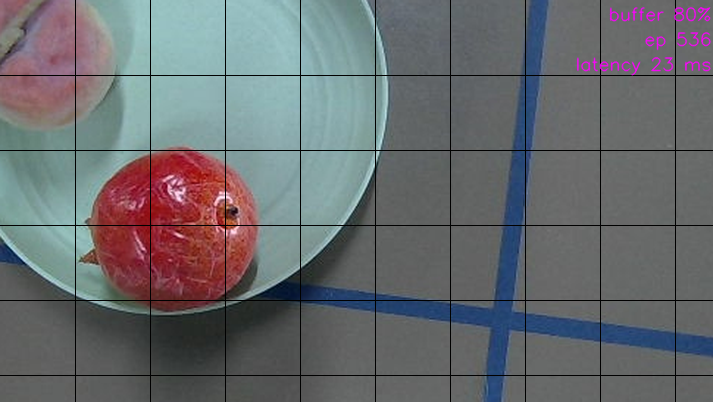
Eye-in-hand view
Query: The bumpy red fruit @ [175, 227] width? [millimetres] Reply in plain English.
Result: 77 mm
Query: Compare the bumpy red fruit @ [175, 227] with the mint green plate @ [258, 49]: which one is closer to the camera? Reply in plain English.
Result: Closer: the bumpy red fruit
